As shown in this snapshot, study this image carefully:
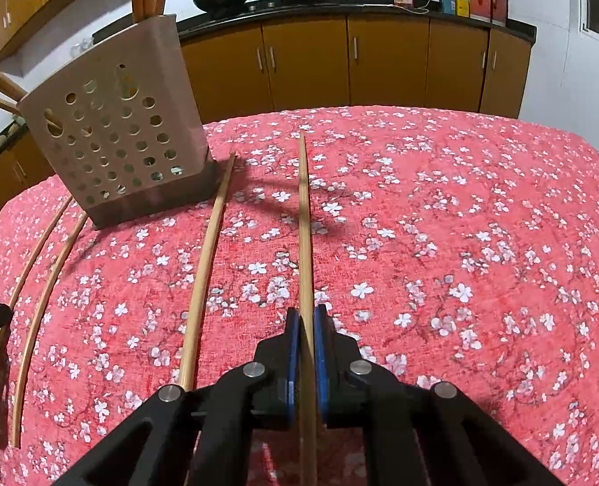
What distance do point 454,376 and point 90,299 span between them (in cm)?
22.7

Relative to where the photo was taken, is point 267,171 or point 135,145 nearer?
point 135,145

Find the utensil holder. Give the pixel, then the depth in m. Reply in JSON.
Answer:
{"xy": [121, 146], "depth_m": 0.156}

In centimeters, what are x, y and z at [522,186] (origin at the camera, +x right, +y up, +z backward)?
(20.0, 5.2, -18.2)

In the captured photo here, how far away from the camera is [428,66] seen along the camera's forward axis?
1.06 metres

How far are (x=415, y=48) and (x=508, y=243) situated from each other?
133.3cm

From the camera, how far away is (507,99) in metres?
1.13

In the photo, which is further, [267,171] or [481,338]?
[267,171]

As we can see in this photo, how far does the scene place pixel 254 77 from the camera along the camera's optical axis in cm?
109.7

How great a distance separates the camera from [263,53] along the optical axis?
3.328 feet

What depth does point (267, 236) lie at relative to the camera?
171 millimetres

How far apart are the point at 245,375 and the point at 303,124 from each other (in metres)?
0.26

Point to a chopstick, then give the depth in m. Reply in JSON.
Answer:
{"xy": [304, 225], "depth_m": 0.171}

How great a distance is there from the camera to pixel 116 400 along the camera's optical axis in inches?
4.14

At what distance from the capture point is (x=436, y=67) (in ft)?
3.46

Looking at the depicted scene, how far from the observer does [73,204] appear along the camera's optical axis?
0.809 ft

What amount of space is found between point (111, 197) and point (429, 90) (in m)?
1.50

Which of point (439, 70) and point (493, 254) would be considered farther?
point (439, 70)

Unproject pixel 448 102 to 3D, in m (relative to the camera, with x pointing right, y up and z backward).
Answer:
(0.817, 0.782, -1.207)
